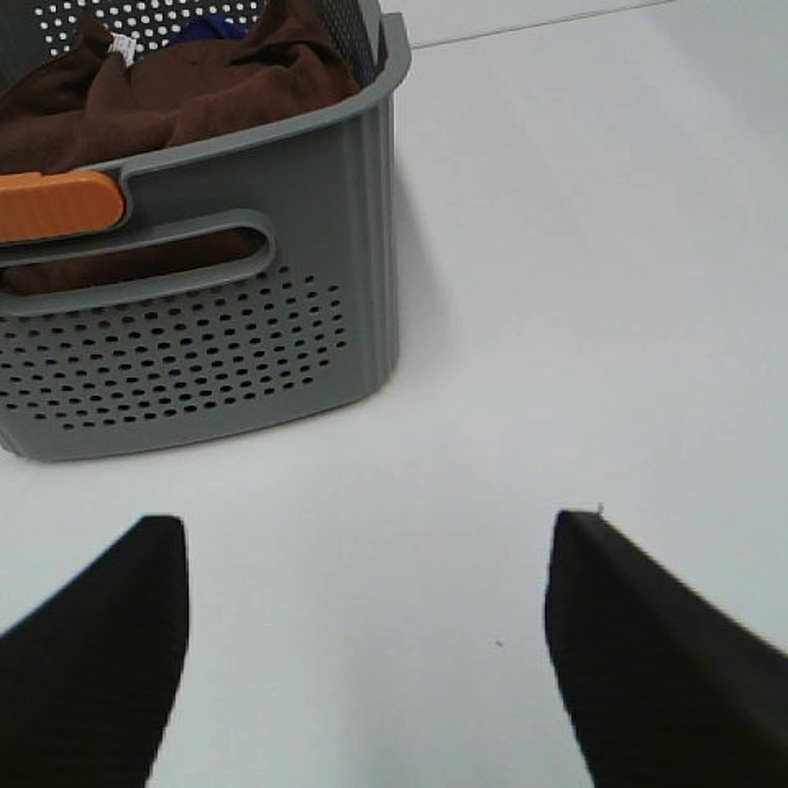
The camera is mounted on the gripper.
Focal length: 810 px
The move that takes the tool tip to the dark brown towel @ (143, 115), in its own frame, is 105 mm left, 42 mm up and 321 mm forward.
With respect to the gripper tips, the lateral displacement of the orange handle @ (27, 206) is 119 mm left.
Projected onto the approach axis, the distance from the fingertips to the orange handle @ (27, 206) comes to 195 mm.
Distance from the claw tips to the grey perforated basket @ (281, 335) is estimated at 279 mm.
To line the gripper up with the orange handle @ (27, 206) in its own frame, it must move 19 mm up.
